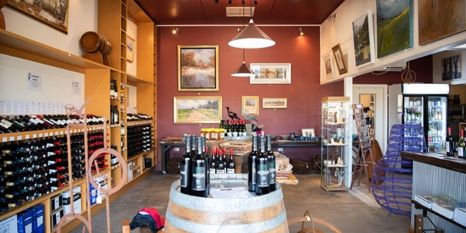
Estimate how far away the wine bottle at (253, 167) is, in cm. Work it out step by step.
Edge pixels: (254, 135), (251, 192)
True span ≈ 34.2 cm
Span in pixels = √((254 − 251)² + (192 − 135)²) = 57 px
Focal length ≈ 290 px
Distance = focal length × true span / span in pixels = 290 × 34.2 / 57 = 174.0 cm
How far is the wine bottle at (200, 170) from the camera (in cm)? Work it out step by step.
Edge pixels: (200, 137), (199, 196)
True span ≈ 31.6 cm
Span in pixels = √((200 − 199)² + (196 − 137)²) = 59 px
Distance = focal length × true span / span in pixels = 290 × 31.6 / 59 = 155.3 cm
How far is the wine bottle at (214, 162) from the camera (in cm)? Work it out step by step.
Edge pixels: (215, 147), (212, 173)
True span ≈ 30.9 cm
Span in pixels = √((215 − 212)² + (173 − 147)²) = 26 px
Distance = focal length × true span / span in pixels = 290 × 30.9 / 26 = 344.7 cm
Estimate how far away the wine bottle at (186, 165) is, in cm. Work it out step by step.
Edge pixels: (187, 135), (184, 193)
True span ≈ 31.6 cm
Span in pixels = √((187 − 184)² + (193 − 135)²) = 58 px
Distance = focal length × true span / span in pixels = 290 × 31.6 / 58 = 158.0 cm
